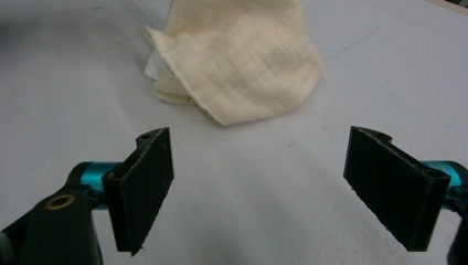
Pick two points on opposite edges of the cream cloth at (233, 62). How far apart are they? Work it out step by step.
Actual size ~ 15.0 cm
Edge pixels: (149, 62), (321, 62)
Apparent size = 321 - 149 = 172 px
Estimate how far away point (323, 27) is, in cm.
27.6
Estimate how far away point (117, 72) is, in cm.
22.4
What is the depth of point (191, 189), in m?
0.152
